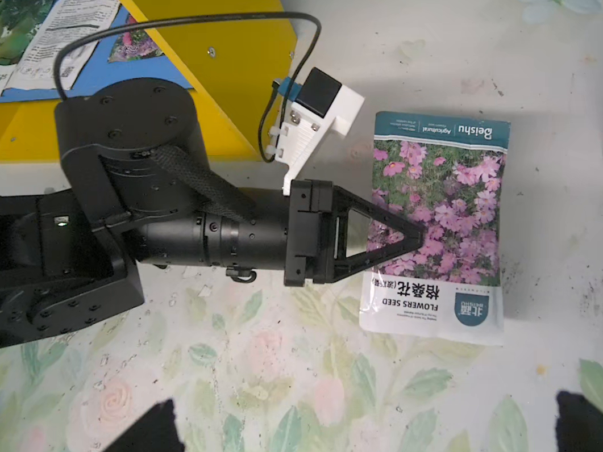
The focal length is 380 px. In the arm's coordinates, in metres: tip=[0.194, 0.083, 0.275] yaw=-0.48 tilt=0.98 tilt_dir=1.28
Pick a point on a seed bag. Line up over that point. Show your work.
Seed bag: at (433, 292)
Spot straight below the gripper: (440, 415)
Offset right in the picture: about 0.008 m
Offset up in the picture: about 0.078 m
Picture right, in the arm's axes = (cos(yaw), sin(yaw)) = (cos(-0.48), sin(-0.48)) = (0.887, -0.462)
Picture up, in the arm's axes = (-sin(yaw), cos(yaw)) = (0.462, 0.887)
Move = offset right * picture right + offset up * picture up = 0.008 * (0.887, -0.462) + 0.078 * (0.462, 0.887) = (0.043, 0.065) m
Target = tip + move = (0.194, 0.083) + (0.043, 0.065) = (0.237, 0.148) m
Length of the move = sqrt(0.043^2 + 0.065^2) = 0.078 m
Lined up already (within 0.02 m)? 0.078 >= 0.02, so no
